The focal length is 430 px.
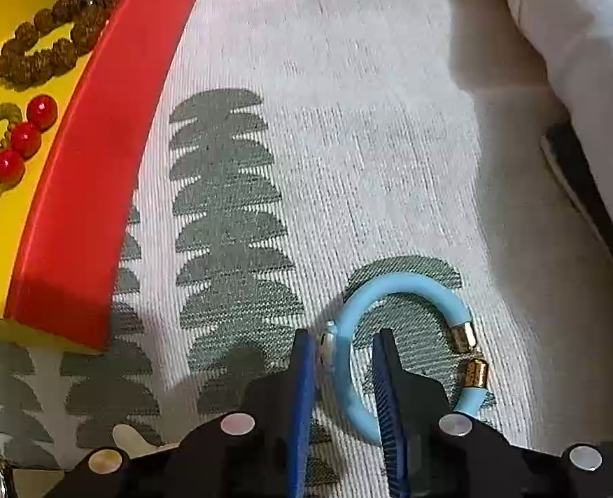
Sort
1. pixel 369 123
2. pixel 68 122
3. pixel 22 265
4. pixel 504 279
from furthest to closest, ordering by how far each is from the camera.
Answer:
pixel 369 123 → pixel 504 279 → pixel 68 122 → pixel 22 265

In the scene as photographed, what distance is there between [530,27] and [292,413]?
197 millimetres

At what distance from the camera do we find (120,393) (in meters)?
0.16

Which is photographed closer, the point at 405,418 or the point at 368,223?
the point at 405,418

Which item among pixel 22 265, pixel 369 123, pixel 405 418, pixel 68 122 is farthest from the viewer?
pixel 369 123

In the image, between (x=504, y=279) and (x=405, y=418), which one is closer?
(x=405, y=418)

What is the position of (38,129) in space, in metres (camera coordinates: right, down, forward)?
(-0.151, -0.065, 0.202)

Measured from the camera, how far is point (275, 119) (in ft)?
0.63

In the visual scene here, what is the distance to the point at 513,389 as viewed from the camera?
147 mm

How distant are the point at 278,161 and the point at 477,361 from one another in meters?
0.12

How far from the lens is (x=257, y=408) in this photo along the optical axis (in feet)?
0.28

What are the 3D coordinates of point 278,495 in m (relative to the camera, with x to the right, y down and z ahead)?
(-0.005, 0.041, 0.065)

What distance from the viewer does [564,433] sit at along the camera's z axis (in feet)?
0.46

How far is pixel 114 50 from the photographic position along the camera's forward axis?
0.16m

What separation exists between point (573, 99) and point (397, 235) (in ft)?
0.33

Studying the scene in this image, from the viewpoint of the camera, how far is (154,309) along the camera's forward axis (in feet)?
0.55

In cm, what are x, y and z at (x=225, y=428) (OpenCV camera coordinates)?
(-1.6, 3.4, 7.7)

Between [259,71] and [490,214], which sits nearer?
[490,214]

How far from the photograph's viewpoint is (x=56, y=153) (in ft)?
0.43

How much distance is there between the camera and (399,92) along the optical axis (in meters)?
0.19

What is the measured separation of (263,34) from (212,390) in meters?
0.18

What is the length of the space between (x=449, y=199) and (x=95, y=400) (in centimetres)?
17.3

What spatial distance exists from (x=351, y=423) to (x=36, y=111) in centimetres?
22.0
